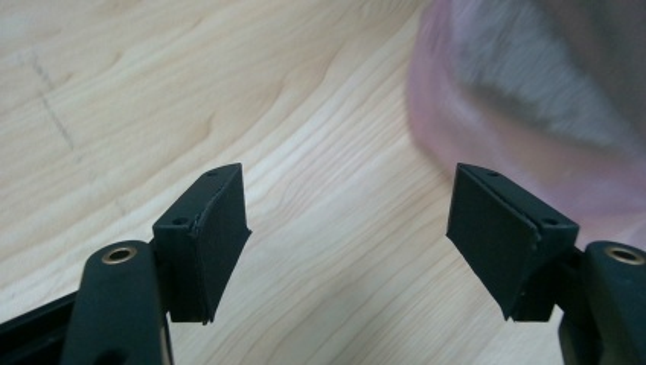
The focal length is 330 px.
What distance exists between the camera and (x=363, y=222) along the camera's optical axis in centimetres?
15.4

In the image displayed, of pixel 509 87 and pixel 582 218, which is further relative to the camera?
pixel 509 87

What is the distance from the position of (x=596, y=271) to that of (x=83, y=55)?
289 millimetres

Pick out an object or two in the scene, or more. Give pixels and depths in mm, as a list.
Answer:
- bag [526, 152]: 176 mm

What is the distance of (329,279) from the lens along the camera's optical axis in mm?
140

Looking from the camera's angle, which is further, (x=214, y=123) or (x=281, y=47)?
(x=281, y=47)

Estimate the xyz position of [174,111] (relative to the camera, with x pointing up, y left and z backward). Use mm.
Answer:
(42, 87, -194)

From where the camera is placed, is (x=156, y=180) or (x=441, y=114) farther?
(x=441, y=114)

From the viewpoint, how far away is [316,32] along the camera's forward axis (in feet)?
0.780

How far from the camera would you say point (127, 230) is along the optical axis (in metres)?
0.152

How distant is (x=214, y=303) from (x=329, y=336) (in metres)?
0.066

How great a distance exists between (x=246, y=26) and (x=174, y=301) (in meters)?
0.223

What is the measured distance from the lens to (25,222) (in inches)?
6.08

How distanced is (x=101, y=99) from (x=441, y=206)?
206mm

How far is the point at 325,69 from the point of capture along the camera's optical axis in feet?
0.706

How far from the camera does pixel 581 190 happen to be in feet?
0.535

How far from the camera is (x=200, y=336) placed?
0.127m

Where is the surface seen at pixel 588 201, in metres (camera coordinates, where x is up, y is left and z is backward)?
(-0.010, -0.131, -0.159)
